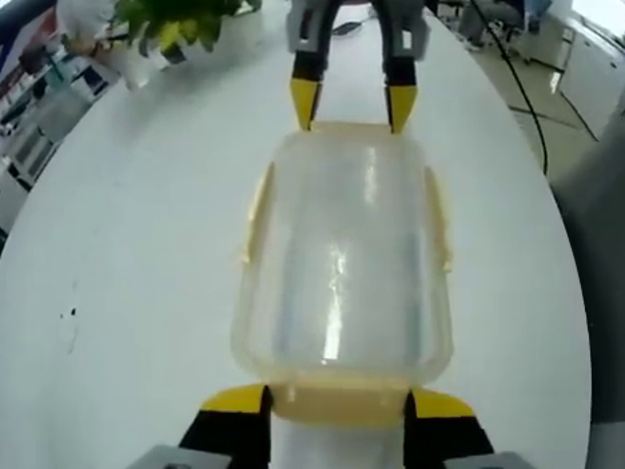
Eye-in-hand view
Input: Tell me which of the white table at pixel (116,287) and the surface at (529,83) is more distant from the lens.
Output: the surface at (529,83)
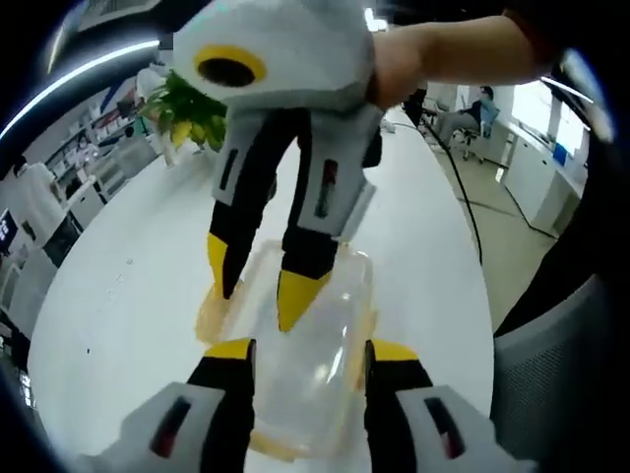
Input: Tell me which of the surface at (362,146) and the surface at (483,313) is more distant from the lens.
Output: the surface at (483,313)
